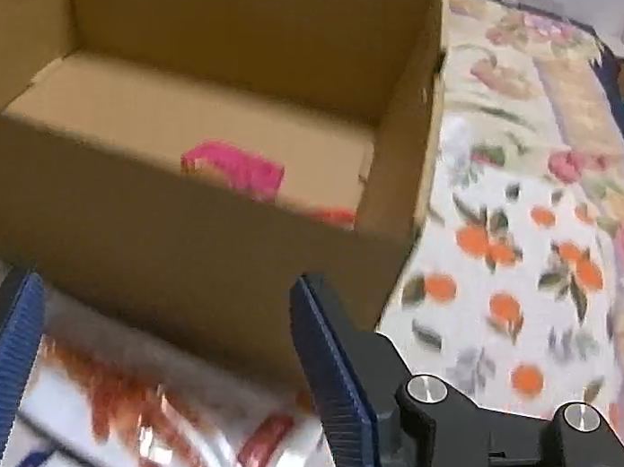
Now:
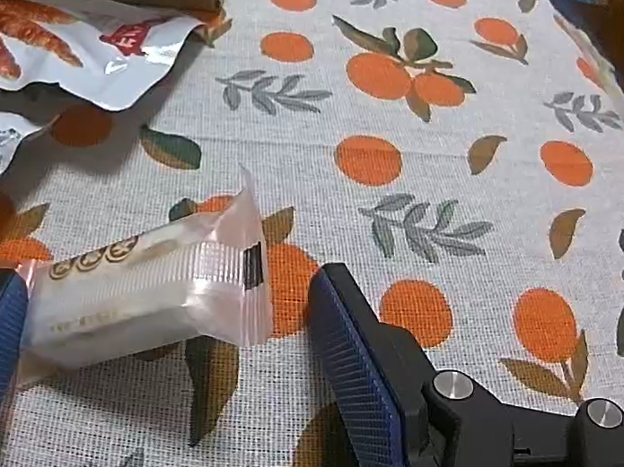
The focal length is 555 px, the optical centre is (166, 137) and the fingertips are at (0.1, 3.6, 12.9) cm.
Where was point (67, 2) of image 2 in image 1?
[205, 384]
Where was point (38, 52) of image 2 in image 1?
out of view
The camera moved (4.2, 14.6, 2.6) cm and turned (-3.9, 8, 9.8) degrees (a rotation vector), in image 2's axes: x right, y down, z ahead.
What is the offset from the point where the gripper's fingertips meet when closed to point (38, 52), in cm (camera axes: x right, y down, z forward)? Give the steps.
Match in image 1: out of view, so can't triangulate
Estimated depth ≈ 17.4 cm
Right of the camera = (x - centre x) × depth / focal length = (38 - 166) × 17.4 / 555 = -4.0 cm
Down from the camera = (y - centre y) × depth / focal length = (52 - 137) × 17.4 / 555 = -2.7 cm
Offset = (right, down, depth) - fingertips = (-4.0, -2.7, 17.4) - (0.1, 3.6, 12.9) = (-4.1, -6.3, 4.5) cm
Between the fingers? no
